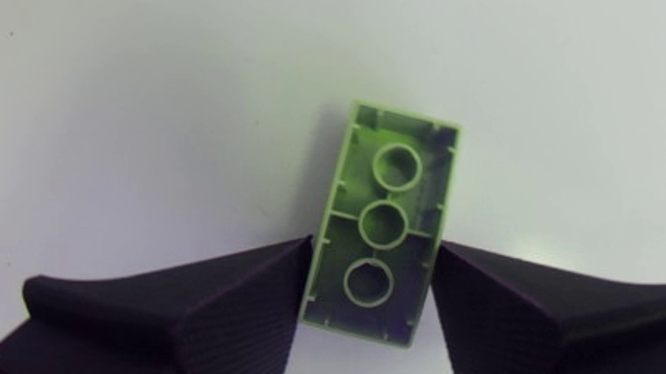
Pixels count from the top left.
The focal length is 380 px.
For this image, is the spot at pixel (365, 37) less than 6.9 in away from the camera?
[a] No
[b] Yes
[b]
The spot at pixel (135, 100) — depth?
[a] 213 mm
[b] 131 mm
[b]
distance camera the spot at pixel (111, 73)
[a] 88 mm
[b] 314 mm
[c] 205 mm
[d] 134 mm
[d]
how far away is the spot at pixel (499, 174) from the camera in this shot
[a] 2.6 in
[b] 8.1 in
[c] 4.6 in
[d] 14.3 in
[c]
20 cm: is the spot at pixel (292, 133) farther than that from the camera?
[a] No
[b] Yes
[a]
